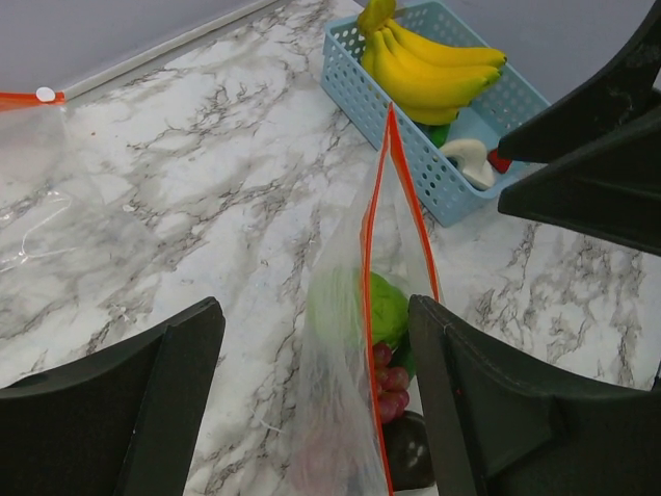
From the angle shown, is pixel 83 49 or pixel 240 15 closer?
pixel 83 49

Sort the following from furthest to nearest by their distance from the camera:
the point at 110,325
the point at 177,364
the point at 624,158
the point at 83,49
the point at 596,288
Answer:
the point at 596,288 > the point at 83,49 > the point at 110,325 > the point at 624,158 > the point at 177,364

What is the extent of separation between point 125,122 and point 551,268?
1.779 feet

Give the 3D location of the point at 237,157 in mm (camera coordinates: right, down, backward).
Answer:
(-109, -106, -481)

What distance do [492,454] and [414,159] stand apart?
433 millimetres

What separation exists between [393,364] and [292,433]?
0.108m

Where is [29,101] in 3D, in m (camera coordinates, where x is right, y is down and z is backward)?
(-0.300, -0.146, -0.406)

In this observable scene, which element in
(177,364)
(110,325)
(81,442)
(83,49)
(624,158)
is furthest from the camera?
(83,49)

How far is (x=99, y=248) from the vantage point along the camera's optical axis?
1.297 ft

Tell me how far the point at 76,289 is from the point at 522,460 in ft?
1.336

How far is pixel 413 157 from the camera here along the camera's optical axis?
476mm

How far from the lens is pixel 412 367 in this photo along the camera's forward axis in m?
0.342

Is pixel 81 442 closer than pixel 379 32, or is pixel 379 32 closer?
pixel 81 442

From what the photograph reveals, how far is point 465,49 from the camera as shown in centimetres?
50.7

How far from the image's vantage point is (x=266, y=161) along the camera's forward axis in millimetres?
488

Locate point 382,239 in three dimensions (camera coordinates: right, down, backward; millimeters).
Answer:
(60, -9, -467)

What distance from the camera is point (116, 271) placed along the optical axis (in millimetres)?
388

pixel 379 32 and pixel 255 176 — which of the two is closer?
pixel 255 176

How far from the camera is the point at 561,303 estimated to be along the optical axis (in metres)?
0.483

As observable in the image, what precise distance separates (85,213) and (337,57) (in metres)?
0.336

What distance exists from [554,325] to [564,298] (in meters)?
0.043

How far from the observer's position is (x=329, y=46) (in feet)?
1.645

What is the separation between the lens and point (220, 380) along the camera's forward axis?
36.3 centimetres
